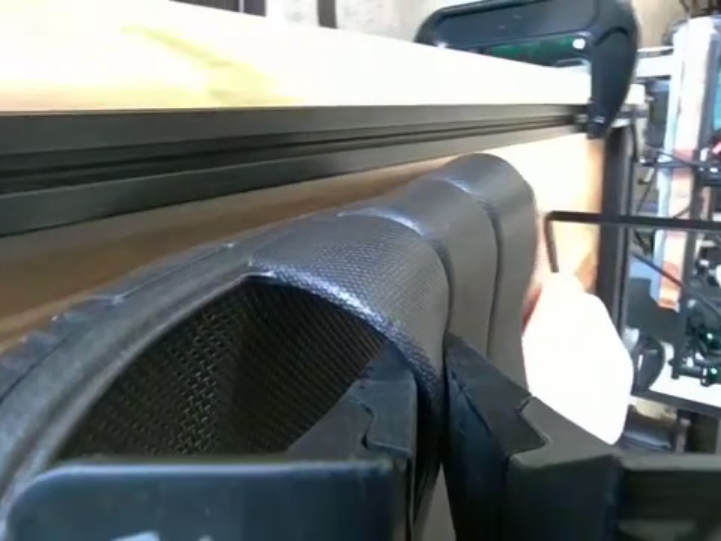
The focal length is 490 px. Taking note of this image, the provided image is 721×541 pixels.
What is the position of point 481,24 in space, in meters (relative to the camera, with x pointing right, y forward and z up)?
(0.089, 0.353, 0.181)

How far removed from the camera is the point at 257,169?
0.447 ft

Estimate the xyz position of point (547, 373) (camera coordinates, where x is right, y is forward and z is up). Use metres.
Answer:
(0.123, 0.312, -0.068)

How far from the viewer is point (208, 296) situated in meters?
0.095

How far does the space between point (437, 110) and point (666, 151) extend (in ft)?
4.496

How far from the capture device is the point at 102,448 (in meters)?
0.084

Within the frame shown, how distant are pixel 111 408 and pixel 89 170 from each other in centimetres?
4.9

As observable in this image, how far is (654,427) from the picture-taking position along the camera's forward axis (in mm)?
548

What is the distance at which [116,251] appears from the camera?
11.6cm

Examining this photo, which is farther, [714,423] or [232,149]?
[714,423]

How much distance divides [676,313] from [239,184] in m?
1.679

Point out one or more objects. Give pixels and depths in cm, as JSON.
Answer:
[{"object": "black slide", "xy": [353, 301], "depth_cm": 8.7}]

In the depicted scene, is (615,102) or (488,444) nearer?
(488,444)

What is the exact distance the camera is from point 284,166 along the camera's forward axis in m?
0.144

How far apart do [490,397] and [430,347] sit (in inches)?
0.82

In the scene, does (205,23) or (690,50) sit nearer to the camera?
(205,23)

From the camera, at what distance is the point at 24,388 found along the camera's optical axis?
78 mm

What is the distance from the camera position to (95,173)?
0.336ft
